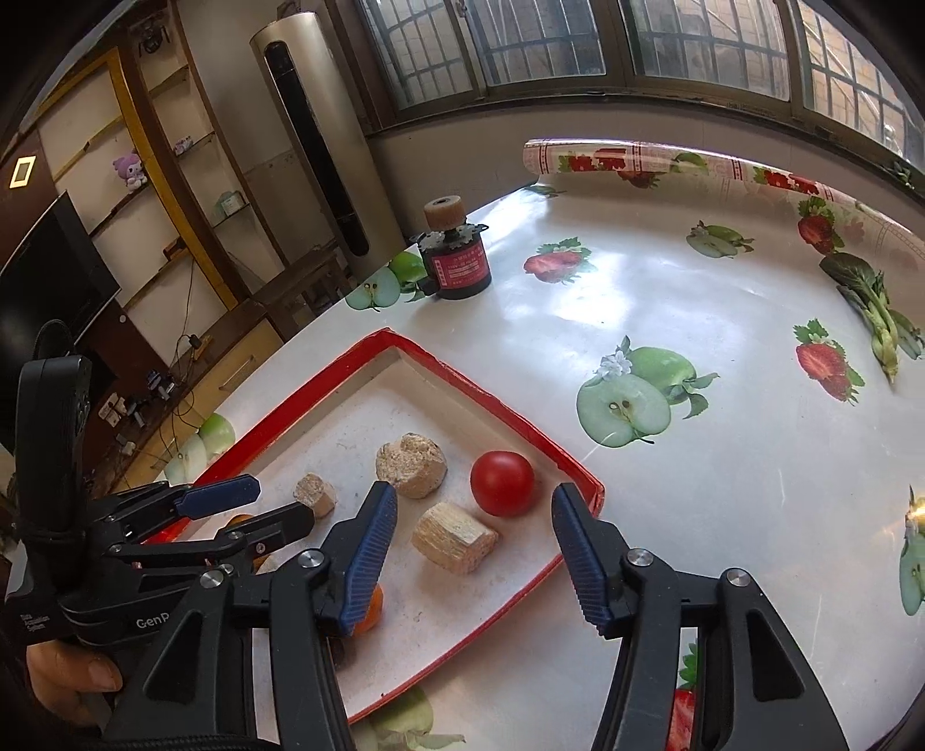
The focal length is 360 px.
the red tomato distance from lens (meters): 0.17
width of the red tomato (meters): 0.03
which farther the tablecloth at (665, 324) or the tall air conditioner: tall air conditioner
